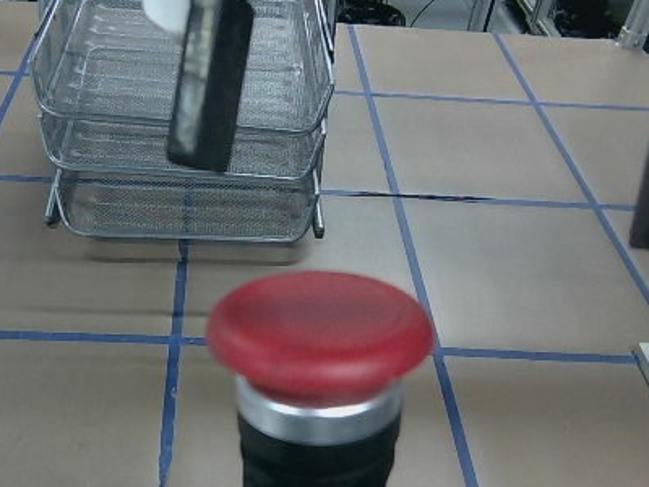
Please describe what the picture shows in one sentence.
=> A red, rounded top on a silver and black base stands in the foreground, with a tiered wire rack behind it on a beige surface marked with a grid of blue lines.
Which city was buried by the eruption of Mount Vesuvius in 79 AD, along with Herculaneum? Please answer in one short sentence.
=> The city of Pompeii was buried by the eruption.
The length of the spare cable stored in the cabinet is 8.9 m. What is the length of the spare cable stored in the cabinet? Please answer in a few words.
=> 8.9 m
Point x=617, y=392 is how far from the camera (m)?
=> 0.698 m
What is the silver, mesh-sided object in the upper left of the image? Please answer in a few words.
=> A tiered wire tray rack
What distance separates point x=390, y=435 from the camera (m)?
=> 0.130 m
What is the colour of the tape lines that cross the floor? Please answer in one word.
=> Blue
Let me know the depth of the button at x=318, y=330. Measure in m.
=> 0.123 m
